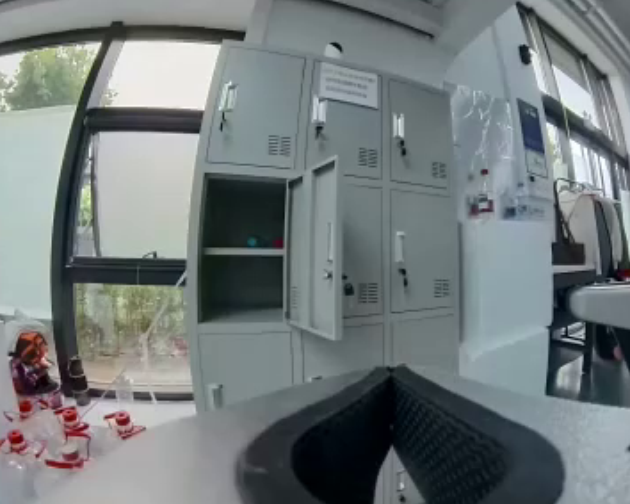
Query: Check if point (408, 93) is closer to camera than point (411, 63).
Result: yep
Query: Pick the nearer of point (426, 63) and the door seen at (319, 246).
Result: the door seen at (319, 246)
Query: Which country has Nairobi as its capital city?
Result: Kenya
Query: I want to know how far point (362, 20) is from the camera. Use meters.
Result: about 1.38 m
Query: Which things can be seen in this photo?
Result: Lockers, windows, clear bottles, a paper notice, black gripper fingers
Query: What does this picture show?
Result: A bank of grey metal lockers with one compartment open stands by large windows, with red-capped clear bottles at the lower left and a black gripper in the foreground.
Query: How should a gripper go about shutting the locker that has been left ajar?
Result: Push its door gently on its hinges until closed
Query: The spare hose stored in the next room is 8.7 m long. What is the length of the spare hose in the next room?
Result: 8.7 m
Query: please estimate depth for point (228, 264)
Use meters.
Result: about 1.15 m
